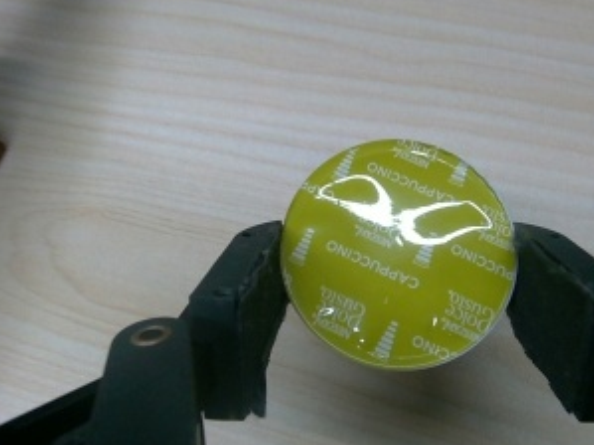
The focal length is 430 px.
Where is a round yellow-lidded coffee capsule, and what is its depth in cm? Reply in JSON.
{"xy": [398, 255], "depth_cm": 8.8}
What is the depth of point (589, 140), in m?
0.16
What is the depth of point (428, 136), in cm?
15.9
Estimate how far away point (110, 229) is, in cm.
15.3
